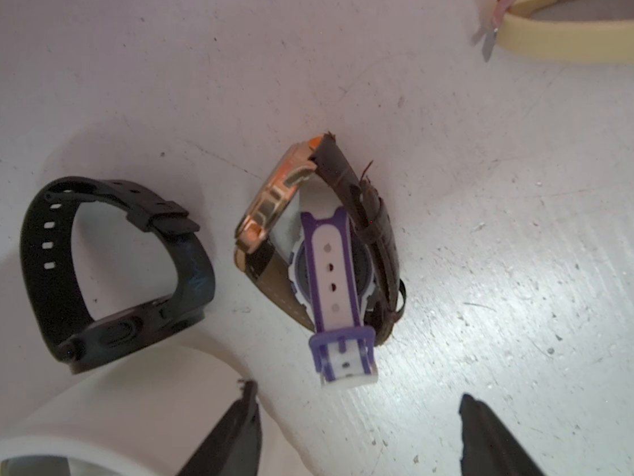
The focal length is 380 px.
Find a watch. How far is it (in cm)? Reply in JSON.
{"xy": [86, 341], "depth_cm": 12.4}
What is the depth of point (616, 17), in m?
0.13
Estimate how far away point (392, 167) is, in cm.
14.3
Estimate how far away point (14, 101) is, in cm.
14.8
